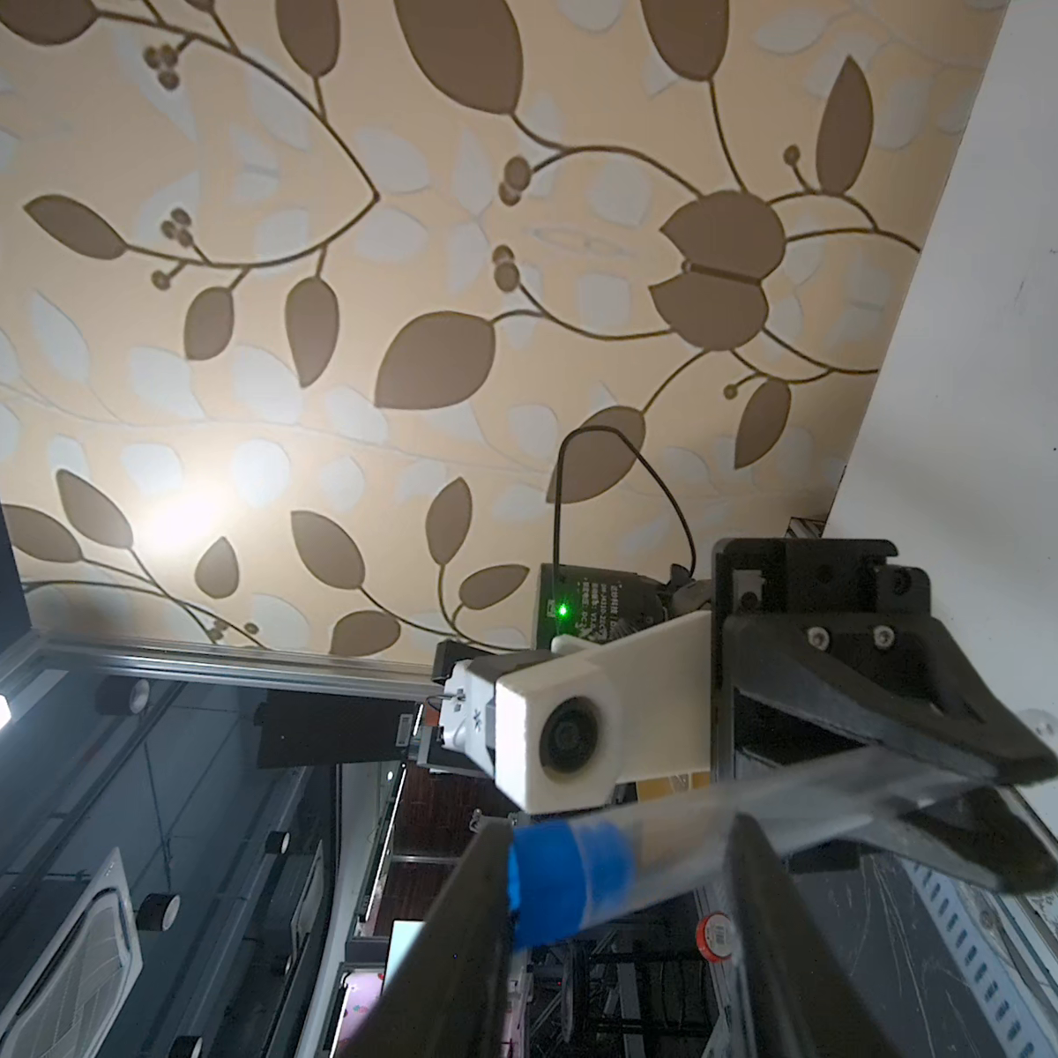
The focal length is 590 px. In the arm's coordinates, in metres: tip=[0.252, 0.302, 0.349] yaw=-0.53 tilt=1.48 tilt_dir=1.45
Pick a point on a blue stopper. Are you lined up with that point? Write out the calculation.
Blue stopper: pixel (569, 877)
Where the gripper would land, going straight down: right of the image
Offset right in the image ≈ -0.002 m
Offset up in the image ≈ -0.003 m
Image right, in the arm's axes = (cos(yaw), sin(yaw)) = (cos(-0.53), sin(-0.53)) = (0.863, -0.506)
Image up, in the arm's axes = (-sin(yaw), cos(yaw)) = (0.506, 0.863)
Move = offset right × image right + offset up × image up = -0.002 × (0.863, -0.506) + (-0.003) × (0.506, 0.863) = (-0.003, -0.002) m
Target = tip + move = (0.252, 0.302) + (-0.003, -0.002) = (0.249, 0.300) m
Distance to move = √((-0.003)² + (-0.002)²) = 0.004 m
Lined up (within 0.02 m)? 0.004 < 0.02, so yes
